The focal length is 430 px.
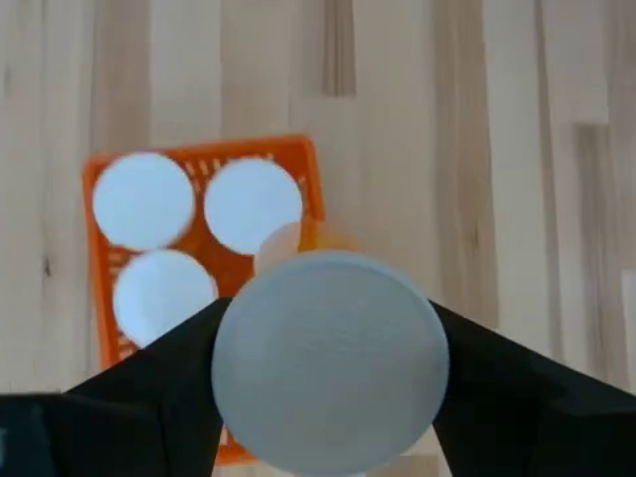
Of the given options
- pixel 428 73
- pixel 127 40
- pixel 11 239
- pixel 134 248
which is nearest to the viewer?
pixel 134 248

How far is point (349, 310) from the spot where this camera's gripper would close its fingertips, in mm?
30

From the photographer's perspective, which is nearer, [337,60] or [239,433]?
[239,433]

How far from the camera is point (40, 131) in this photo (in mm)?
249

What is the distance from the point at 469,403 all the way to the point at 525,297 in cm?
23.6

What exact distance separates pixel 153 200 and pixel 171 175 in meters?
0.01

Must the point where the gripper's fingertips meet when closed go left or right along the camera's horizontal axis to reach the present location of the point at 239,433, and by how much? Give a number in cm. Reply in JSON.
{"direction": "left", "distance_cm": 1.7}

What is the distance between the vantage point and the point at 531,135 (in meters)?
0.30

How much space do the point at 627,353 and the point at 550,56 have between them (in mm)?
207

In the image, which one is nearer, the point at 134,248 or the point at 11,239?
the point at 134,248

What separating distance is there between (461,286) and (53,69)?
29.1cm

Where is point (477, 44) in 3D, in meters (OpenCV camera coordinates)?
(0.108, -0.132, 0.301)

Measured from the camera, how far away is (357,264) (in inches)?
3.17

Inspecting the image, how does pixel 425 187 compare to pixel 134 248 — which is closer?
pixel 134 248

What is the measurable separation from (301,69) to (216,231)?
0.14m

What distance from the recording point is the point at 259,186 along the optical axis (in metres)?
0.20

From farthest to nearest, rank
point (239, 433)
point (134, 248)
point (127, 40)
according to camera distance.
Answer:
point (127, 40) > point (134, 248) > point (239, 433)

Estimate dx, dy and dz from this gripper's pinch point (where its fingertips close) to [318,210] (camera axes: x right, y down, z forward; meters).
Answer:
(-0.002, -0.034, 0.103)

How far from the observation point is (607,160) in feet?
1.01

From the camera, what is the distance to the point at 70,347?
241 mm

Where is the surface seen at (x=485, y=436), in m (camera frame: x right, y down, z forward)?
(0.028, 0.033, 0.073)

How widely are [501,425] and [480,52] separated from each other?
291mm

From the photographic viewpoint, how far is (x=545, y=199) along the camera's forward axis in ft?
0.97

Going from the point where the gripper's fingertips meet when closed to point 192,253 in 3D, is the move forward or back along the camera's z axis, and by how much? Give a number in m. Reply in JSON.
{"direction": "forward", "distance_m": 0.083}

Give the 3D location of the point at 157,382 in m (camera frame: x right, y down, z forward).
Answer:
(-0.024, 0.022, 0.062)

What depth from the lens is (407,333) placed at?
0.268 ft

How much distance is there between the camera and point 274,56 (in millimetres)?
277
